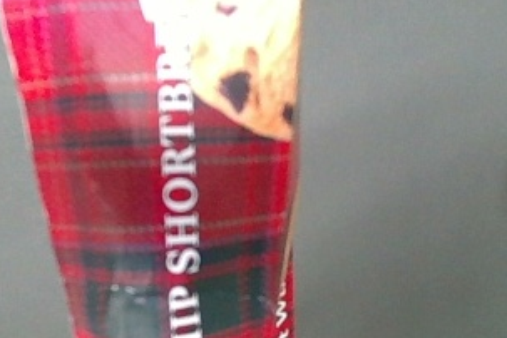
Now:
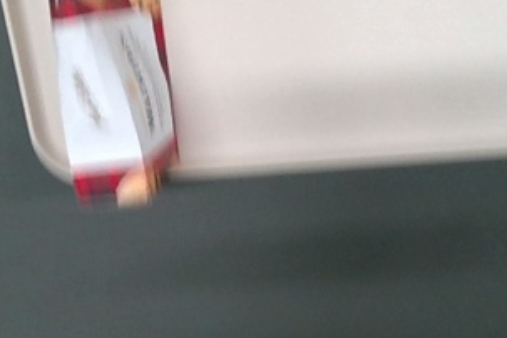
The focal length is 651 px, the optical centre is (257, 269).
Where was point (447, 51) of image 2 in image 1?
out of view
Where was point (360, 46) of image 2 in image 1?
out of view
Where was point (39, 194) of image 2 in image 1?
out of view
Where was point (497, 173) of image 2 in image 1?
out of view
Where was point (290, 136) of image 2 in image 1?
out of view
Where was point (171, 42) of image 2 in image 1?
out of view
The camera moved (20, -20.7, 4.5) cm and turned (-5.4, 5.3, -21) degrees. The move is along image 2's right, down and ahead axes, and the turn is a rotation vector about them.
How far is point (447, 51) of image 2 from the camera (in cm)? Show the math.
In image 1: out of view, so can't triangulate
Depth ≈ 38.5 cm
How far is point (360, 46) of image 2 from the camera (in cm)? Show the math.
In image 1: out of view, so can't triangulate
Depth ≈ 38.3 cm
